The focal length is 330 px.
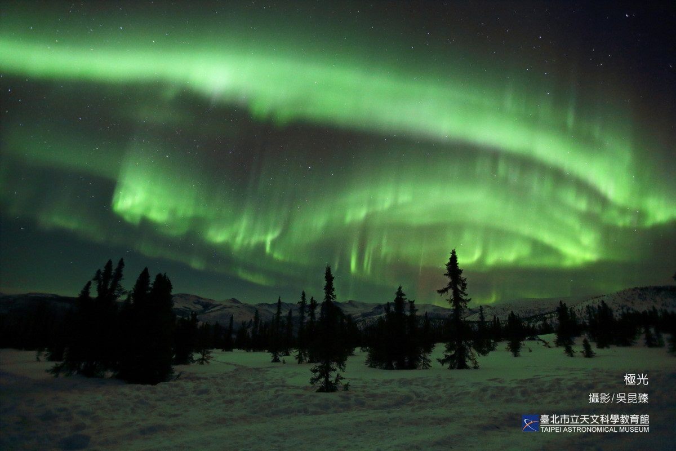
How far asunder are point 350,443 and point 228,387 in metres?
15.9

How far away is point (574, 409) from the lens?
13.9 metres

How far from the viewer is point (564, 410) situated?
1370 centimetres

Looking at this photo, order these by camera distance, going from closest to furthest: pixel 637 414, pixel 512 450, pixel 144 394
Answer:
pixel 512 450 < pixel 637 414 < pixel 144 394

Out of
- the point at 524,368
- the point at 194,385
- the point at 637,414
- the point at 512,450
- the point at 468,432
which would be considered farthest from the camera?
the point at 524,368

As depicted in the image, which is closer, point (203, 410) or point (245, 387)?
point (203, 410)

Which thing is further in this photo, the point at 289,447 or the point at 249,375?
the point at 249,375

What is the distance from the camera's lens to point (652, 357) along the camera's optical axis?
113 ft

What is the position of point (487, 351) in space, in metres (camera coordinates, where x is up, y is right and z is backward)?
(-21.58, 25.63, -55.88)

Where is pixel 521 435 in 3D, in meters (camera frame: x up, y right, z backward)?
(-6.78, 5.92, -10.53)

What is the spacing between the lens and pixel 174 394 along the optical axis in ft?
66.5

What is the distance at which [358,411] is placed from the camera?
14.7 meters

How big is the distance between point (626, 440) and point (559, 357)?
37869 mm

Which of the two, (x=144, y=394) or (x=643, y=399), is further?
(x=144, y=394)

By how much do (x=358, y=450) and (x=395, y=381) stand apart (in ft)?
51.0

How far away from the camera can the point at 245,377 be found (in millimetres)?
28688

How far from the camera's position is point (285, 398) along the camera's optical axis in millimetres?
17156

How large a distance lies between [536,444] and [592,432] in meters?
3.28

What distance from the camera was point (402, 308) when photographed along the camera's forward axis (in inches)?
1656

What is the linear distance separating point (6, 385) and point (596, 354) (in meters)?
57.7

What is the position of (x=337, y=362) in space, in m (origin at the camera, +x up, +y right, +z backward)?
(-9.09, -0.02, -21.61)

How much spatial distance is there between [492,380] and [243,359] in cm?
4963

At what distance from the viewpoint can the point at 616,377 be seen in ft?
64.2
